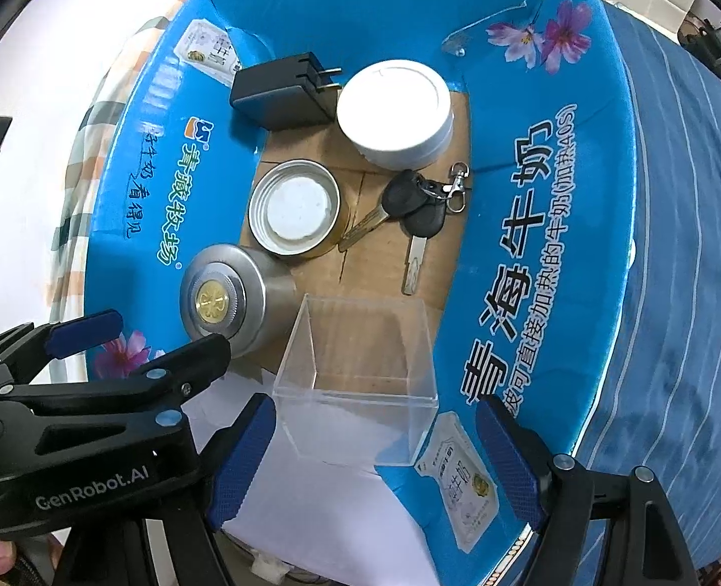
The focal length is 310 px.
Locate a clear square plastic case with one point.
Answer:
(357,376)

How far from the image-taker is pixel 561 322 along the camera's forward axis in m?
0.10

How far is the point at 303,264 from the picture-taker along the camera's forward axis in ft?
0.66

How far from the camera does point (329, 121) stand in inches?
7.22

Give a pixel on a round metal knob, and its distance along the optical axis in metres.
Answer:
(221, 301), 0.147 metres

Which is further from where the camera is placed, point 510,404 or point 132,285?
point 132,285

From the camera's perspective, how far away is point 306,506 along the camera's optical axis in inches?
5.91

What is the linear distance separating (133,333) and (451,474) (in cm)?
20.9

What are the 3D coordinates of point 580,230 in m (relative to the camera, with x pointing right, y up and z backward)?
(0.084, 0.026, -0.096)

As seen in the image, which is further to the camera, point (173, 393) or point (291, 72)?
point (291, 72)

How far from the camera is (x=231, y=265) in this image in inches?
6.10

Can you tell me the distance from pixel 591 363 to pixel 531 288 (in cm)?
4.9

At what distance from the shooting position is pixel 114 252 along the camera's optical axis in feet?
0.45

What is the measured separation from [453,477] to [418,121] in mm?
184

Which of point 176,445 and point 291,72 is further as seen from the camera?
point 291,72

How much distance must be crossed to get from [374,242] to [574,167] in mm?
124

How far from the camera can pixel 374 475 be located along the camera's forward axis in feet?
0.60

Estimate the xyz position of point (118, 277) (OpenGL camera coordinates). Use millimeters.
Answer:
(-144, 12, -143)

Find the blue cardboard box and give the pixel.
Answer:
(528, 235)

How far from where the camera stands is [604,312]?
8.0 cm
